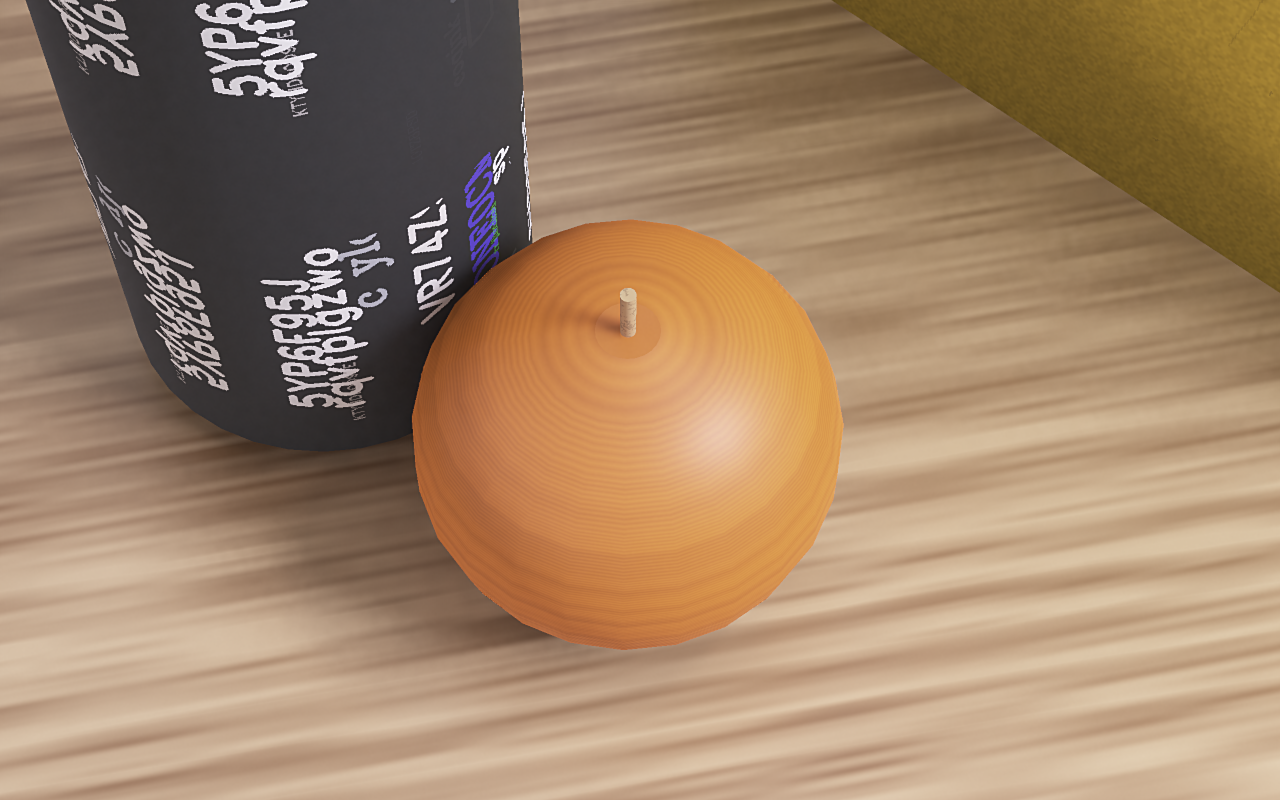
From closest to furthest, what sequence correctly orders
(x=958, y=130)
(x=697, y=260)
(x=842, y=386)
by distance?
(x=697, y=260), (x=842, y=386), (x=958, y=130)

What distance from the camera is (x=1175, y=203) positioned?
1.479ft

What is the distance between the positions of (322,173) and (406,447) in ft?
0.292

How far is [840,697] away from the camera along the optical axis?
0.406 meters

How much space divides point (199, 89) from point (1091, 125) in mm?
190

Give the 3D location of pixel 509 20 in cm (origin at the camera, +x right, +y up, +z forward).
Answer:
(-2.0, 5.8, 36.5)

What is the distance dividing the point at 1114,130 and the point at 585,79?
0.103 metres

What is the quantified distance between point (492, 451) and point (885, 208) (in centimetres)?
12.3

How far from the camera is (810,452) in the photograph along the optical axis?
1.229 feet

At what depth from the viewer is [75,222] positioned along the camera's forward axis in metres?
0.454

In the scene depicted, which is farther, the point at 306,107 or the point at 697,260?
the point at 697,260

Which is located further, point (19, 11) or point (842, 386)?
point (19, 11)

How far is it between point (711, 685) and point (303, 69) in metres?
0.135

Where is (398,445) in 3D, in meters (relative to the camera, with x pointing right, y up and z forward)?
(-0.044, -0.008, 0.430)

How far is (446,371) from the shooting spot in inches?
14.81

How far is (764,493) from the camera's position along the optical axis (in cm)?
36.8

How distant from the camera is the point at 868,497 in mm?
426

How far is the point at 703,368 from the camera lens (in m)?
0.365

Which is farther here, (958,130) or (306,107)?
(958,130)

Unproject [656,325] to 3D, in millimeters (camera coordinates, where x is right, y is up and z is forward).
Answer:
(3, 11, 367)

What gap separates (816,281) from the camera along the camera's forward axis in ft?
1.471

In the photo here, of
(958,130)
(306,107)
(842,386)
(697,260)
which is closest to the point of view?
(306,107)

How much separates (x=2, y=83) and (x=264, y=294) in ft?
0.401
